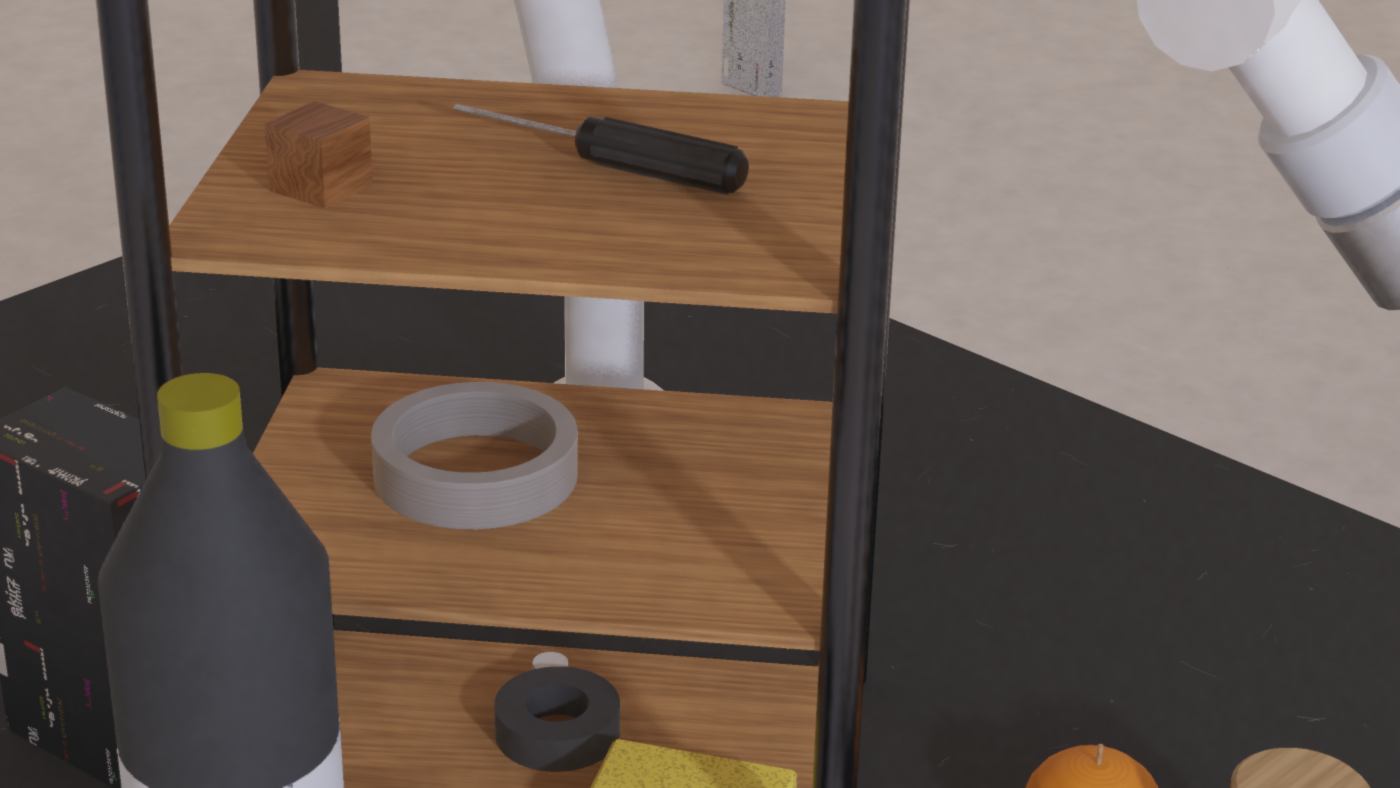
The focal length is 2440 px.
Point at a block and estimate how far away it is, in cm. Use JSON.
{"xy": [319, 154], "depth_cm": 100.9}
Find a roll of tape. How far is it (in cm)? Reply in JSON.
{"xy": [562, 737], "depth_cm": 120.1}
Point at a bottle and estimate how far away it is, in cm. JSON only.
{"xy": [218, 615], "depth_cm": 90.5}
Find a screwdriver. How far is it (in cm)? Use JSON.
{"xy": [648, 151], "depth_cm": 104.3}
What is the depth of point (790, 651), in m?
1.31
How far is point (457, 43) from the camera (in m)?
4.74
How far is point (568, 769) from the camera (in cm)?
120.8
